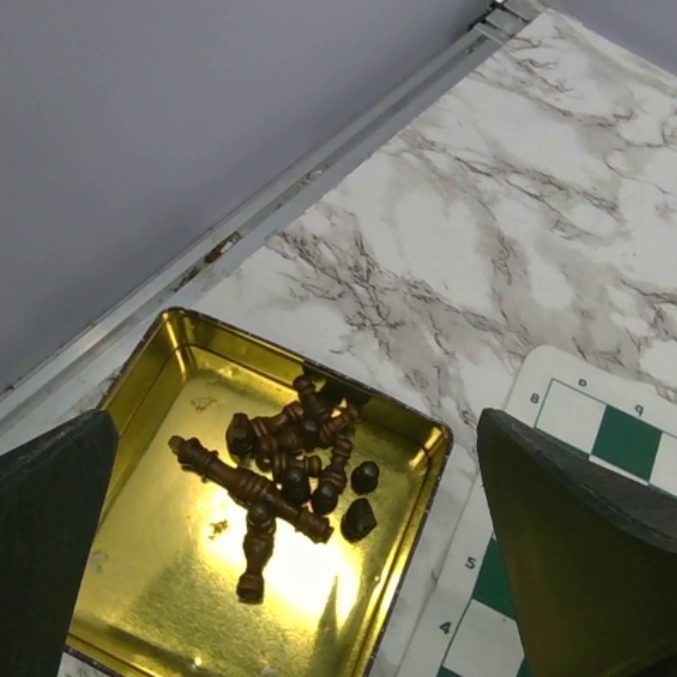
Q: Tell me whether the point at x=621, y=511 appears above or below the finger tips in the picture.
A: below
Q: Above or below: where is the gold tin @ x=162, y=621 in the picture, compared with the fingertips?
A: below
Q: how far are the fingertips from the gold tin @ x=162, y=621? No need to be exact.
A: about 21 centimeters
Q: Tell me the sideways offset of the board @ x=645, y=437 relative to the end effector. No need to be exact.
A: 21 centimeters to the right
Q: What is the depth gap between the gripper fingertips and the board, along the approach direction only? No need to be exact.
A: about 11 centimeters
